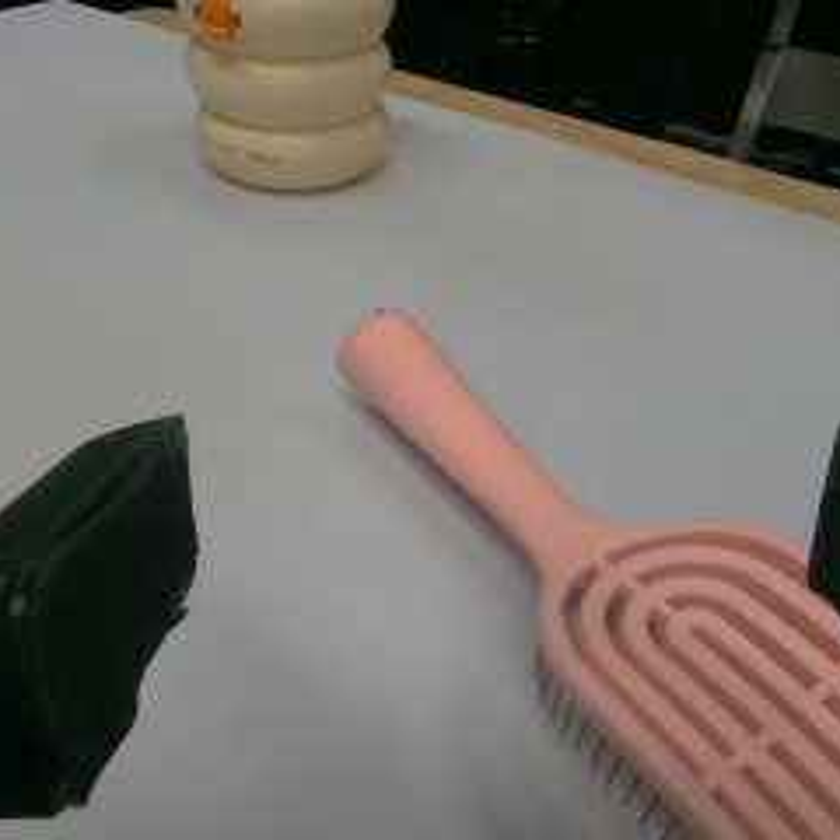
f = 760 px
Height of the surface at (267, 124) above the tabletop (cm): 3.7
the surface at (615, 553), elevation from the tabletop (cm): 2.2
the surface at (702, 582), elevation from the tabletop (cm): 2.9
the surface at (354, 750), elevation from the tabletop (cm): 0.0
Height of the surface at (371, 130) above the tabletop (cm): 2.6
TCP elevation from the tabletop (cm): 9.8
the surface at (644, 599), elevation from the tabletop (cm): 2.6
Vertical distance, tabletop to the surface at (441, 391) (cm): 3.3
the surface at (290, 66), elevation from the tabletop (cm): 6.3
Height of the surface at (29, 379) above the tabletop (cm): 0.0
